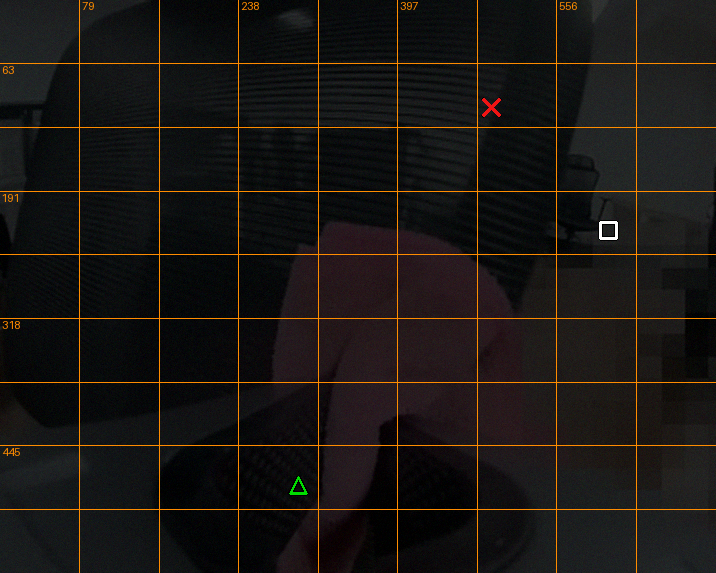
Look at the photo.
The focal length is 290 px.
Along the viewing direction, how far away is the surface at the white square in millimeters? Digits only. 2744
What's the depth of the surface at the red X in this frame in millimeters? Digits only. 105
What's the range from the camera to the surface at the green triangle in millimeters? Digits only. 72
